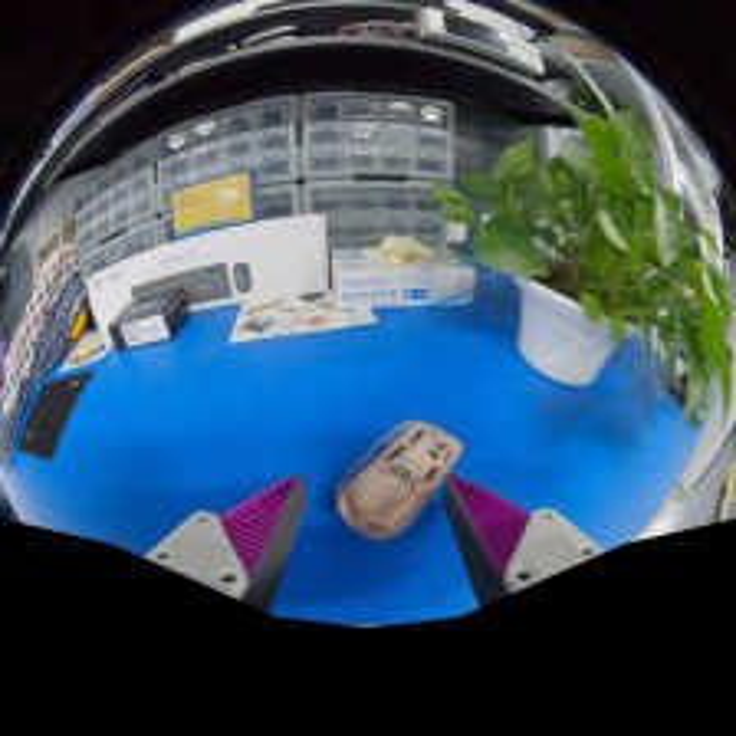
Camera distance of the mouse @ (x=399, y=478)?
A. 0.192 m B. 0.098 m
A
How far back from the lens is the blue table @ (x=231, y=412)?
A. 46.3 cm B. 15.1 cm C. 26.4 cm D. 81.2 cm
C
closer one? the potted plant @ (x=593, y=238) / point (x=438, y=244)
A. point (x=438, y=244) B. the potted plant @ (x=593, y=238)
B
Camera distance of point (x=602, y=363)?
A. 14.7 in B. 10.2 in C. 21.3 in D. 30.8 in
B
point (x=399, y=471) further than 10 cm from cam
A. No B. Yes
B
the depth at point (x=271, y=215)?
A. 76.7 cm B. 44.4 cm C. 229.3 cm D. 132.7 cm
B
